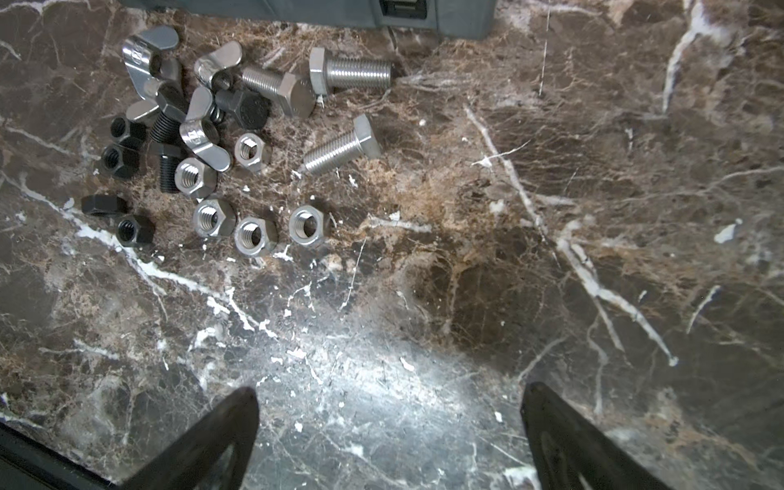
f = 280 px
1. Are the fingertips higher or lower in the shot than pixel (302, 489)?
higher
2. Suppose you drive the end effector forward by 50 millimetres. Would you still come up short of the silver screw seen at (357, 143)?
yes
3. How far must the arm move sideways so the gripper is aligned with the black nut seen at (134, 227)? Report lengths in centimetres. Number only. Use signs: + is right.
-18.8
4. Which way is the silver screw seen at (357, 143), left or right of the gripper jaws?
left
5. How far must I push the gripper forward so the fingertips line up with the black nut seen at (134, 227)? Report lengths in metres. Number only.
0.121
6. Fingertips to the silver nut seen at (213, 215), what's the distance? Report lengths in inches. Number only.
7.1
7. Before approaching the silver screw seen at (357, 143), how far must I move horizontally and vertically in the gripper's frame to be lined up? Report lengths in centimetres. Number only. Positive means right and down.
(-2.1, -6.4)
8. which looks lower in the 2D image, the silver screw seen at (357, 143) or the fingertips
the fingertips
